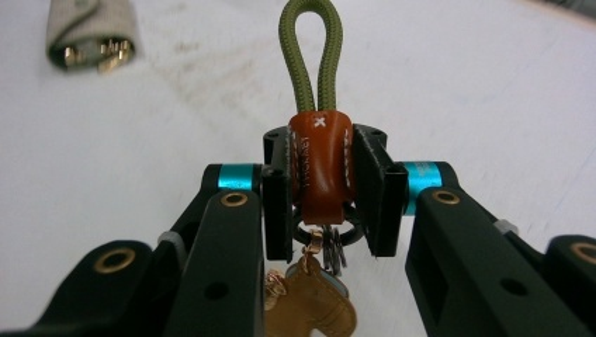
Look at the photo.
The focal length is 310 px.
How far off is the surface at x=349, y=35 from whoever took this picture?
28.5 cm

Let me know the depth of the surface at x=370, y=191.
9.3 cm

Find the real distance, not the image one, between the surface at x=65, y=87 and the surface at x=370, y=191.
25.3 cm

